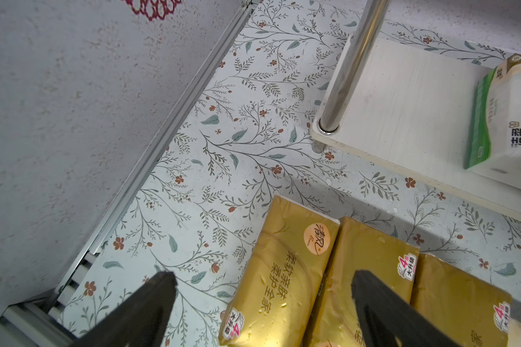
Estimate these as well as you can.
**Splitting the photo down the middle, which half would be wrong to throw away if the white tissue pack near 501,140 is needed, right or left?**
Right.

**When the white tissue pack near 501,140 is pulled away from the outermost gold pack near 269,308, which side of the white tissue pack near 501,140 goes last, right or left?**
Left.

